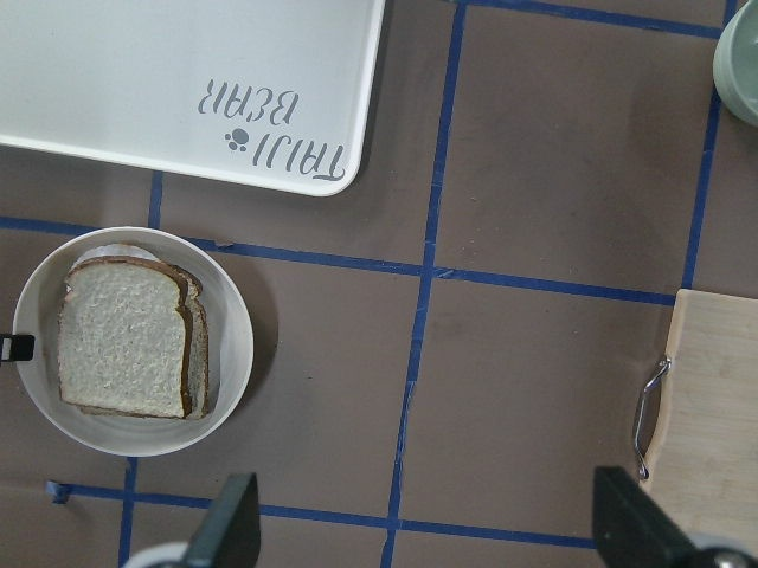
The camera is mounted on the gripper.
What's the spacing between the jaw tips and the bread @ (133,337), in cm? Leave out the unit.
=> 36.2
Is the plate @ (114,434) sitting left or right of the fingertips?
=> left
Please estimate how far the plate @ (114,434) lies ahead of the gripper tips along its pointing axis. Give it in cm. Leave out the unit.
=> 31.7
